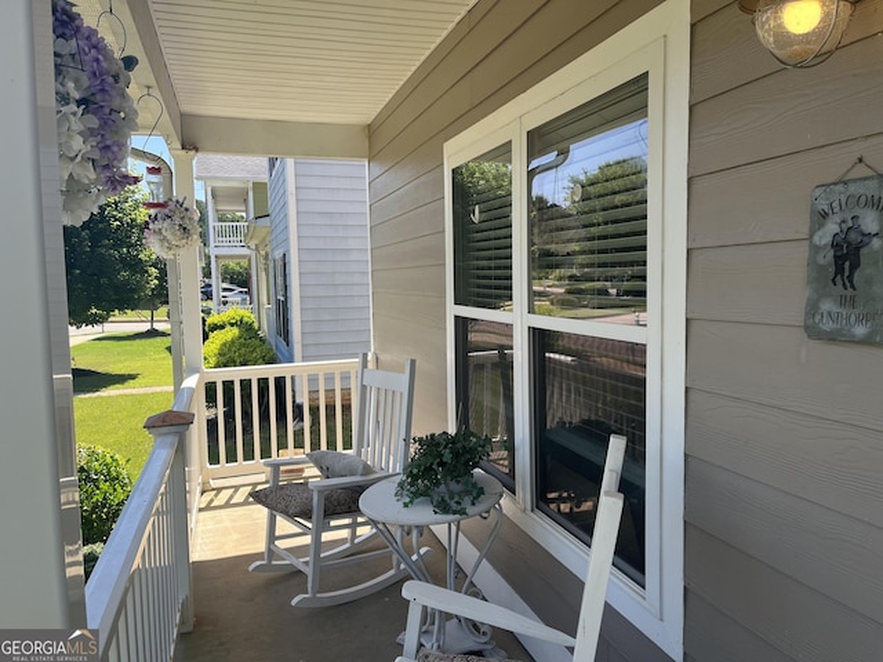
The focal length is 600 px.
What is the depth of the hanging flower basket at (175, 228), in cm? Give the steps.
Opposite edges: (172, 198), (172, 257)
Physical size ~ 29.9 cm
Size in the image = 257 - 198 = 59 px
Distance from the camera = focal length * physical size / size in the image = 600 * 29.9 / 59 = 304.1 cm
